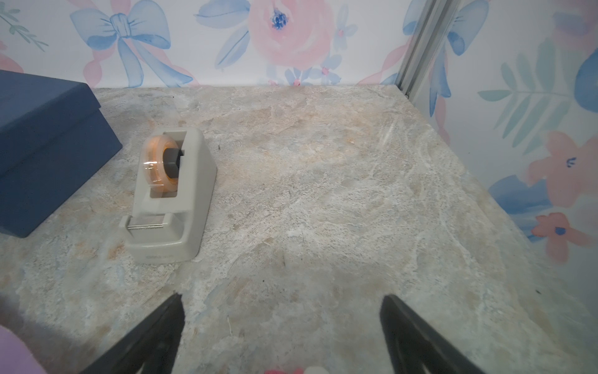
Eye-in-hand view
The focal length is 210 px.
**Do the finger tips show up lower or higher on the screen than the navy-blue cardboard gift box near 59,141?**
The finger tips are lower in the picture.

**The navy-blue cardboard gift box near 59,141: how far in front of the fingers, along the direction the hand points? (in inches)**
The fingertips would draw even with the navy-blue cardboard gift box near 59,141 after a forward move of 5.3 inches.

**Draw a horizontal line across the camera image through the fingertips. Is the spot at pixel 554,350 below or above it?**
In the camera image, the spot at pixel 554,350 is below the fingertips.

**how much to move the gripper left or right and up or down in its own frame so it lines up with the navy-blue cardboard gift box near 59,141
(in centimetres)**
The in-plane displacement from the gripper axis to the navy-blue cardboard gift box near 59,141 amounts to 22.1 centimetres left and 3.5 centimetres up.

